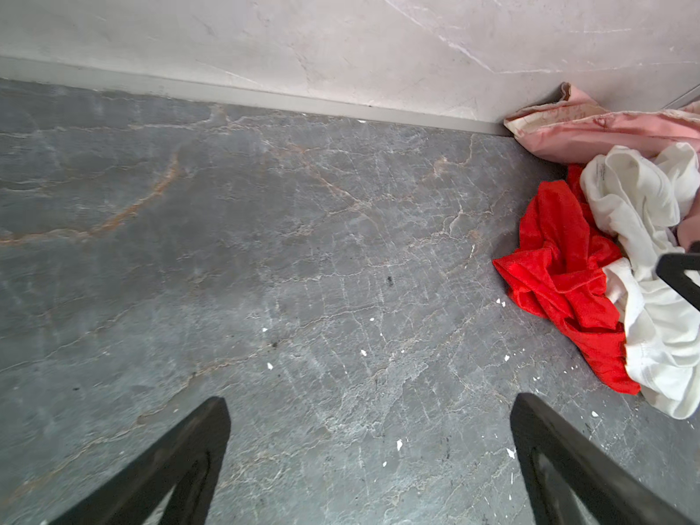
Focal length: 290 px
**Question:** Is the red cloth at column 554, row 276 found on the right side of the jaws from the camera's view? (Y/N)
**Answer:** Y

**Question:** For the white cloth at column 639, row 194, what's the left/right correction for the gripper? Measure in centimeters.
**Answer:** 29.3 centimeters to the right

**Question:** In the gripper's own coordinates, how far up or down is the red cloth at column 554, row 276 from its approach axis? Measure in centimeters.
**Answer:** 7.0 centimeters down

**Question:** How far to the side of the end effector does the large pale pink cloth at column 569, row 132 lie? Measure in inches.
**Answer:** 10.7 inches to the right

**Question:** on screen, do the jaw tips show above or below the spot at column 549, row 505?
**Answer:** Above

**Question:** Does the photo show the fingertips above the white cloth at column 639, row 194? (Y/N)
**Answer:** N

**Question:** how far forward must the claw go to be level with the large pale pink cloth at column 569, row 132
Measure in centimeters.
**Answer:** Approx. 35.6 centimeters

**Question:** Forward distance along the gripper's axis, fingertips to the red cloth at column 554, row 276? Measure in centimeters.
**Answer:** Approx. 19.5 centimeters

